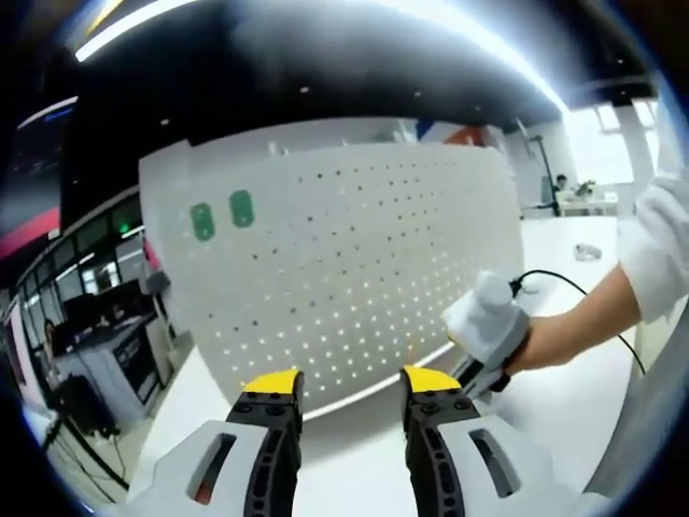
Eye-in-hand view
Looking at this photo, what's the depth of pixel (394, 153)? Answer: Close to 32 cm.
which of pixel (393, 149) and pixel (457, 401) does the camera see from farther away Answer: That's pixel (393, 149).
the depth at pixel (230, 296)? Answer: It's roughly 25 cm from the lens.
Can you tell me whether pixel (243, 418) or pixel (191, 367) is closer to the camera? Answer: The nearer one is pixel (243, 418).
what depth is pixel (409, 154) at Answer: About 33 cm.
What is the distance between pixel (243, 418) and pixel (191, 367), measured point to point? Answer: Straight line: 67 cm.
